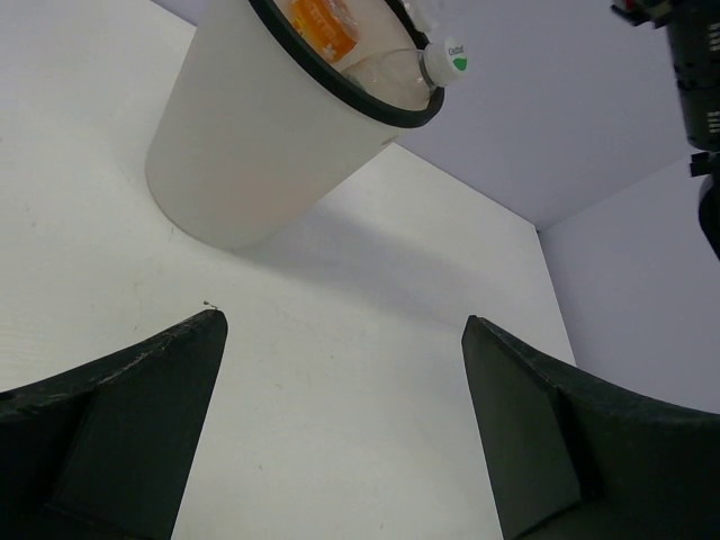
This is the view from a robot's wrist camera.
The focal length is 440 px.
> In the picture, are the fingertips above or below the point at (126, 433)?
above
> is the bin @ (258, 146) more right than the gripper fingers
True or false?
false
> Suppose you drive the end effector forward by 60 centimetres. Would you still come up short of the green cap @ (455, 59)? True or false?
false
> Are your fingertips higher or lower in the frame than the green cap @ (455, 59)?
lower
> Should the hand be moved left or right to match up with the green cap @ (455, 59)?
right
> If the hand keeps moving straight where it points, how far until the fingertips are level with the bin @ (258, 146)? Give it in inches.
7.9 inches
